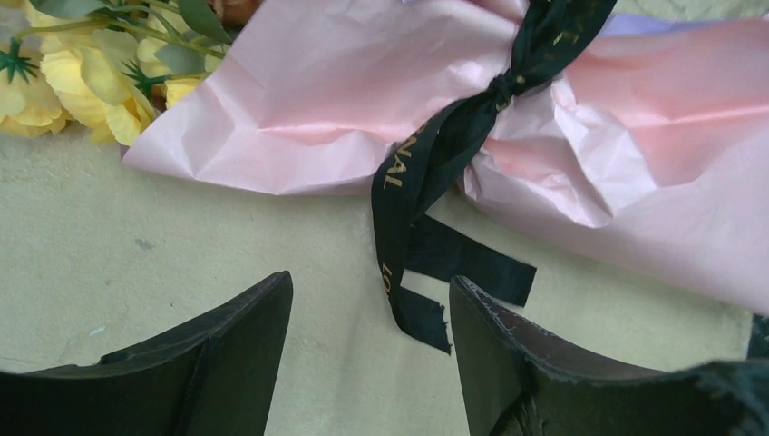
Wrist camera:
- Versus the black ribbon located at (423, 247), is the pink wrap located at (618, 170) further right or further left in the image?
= right
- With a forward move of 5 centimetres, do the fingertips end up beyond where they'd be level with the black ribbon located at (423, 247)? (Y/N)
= N.
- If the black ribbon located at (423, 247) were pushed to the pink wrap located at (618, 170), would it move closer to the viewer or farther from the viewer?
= closer
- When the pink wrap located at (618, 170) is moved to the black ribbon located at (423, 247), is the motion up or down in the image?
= down
